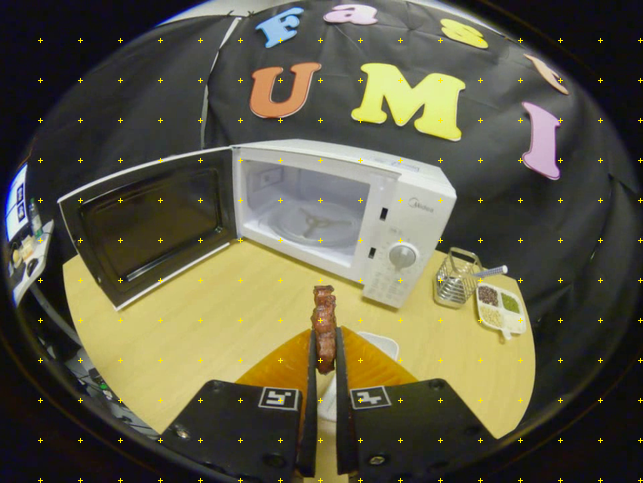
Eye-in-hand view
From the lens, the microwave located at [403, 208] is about 26.7 centimeters away.
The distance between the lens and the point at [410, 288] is 31.6 centimeters.
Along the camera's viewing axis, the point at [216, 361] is 22.8 centimeters out.
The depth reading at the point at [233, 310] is 31.7 centimeters.
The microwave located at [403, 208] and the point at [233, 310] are 31.5 centimeters apart.
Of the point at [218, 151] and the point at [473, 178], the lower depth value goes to the point at [218, 151].
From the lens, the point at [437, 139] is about 53.9 centimeters away.
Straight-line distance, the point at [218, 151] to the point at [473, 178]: 71.9 centimeters.
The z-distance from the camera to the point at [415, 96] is 49.6 centimeters.
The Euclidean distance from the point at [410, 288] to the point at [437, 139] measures 55.1 centimeters.
